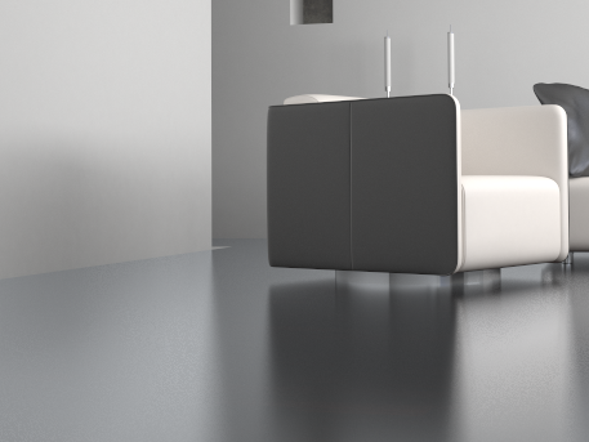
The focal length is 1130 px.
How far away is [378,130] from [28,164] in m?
1.60

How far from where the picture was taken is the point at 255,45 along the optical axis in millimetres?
7956

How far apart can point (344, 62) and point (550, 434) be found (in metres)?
6.33

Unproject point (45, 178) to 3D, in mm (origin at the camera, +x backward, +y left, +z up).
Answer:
(-4895, 1040, 184)

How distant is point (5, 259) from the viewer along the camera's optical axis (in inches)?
182

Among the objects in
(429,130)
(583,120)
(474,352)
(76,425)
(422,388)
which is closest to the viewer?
(76,425)

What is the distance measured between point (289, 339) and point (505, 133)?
207 centimetres

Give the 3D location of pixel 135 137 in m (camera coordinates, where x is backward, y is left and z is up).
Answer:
(-5.67, 0.78, 0.42)

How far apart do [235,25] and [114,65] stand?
8.74ft

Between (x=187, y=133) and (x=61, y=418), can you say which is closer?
(x=61, y=418)

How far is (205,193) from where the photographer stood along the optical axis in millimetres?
6491

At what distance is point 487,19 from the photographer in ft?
24.3

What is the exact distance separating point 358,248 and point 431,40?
381 cm

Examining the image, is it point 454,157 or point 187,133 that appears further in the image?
point 187,133

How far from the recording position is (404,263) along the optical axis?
390 cm

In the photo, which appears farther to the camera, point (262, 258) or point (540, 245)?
point (262, 258)

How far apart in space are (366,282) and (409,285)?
0.18 m

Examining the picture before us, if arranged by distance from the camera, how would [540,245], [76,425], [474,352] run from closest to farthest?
[76,425]
[474,352]
[540,245]

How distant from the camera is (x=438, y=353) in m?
2.35

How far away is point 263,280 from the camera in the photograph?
433 centimetres

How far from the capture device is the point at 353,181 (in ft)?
13.3

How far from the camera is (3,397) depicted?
1.97 m

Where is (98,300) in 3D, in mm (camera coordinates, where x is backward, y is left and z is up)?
(-3633, 604, -245)
